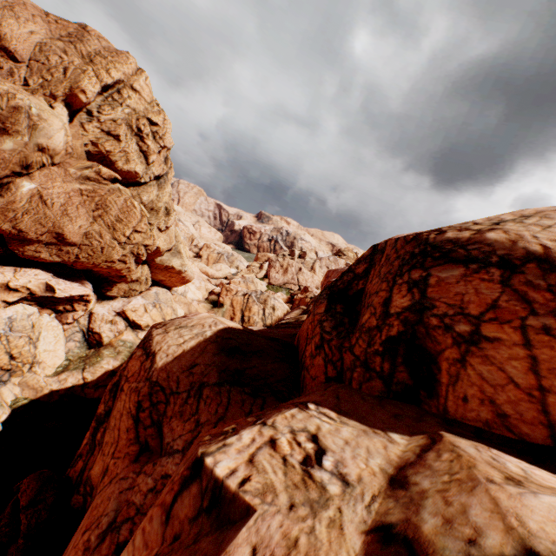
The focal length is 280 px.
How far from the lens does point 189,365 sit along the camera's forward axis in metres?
13.4

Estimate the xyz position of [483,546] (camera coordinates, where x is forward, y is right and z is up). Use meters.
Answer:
(3.35, 2.48, -3.24)

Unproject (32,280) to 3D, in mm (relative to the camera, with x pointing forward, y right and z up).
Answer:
(24391, -21532, -191)

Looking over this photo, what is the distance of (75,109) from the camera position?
25.7 meters

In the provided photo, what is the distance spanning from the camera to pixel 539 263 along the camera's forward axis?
6.64 metres

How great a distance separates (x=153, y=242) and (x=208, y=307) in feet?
56.0

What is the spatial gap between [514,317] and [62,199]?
30.6 meters

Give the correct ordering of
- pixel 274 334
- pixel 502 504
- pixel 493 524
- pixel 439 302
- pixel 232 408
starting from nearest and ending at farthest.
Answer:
pixel 493 524 → pixel 502 504 → pixel 439 302 → pixel 232 408 → pixel 274 334

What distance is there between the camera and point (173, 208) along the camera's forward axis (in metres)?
35.0

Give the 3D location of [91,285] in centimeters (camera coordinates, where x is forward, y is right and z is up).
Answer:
(3100, -2078, -82)

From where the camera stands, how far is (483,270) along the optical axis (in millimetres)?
7336

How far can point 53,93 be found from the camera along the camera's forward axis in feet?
79.4

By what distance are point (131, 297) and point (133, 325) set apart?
4.19 metres

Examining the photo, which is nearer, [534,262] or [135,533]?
[135,533]

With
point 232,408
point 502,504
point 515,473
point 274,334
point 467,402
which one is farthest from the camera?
point 274,334

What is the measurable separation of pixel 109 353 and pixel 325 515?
1244 inches

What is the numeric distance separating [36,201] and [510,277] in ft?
100

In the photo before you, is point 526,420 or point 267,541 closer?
point 267,541

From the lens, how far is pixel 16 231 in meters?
22.4

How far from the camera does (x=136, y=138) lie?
98.6 feet

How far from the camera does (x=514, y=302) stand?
6551mm

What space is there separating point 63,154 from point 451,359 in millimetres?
32755

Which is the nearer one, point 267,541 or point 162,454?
point 267,541
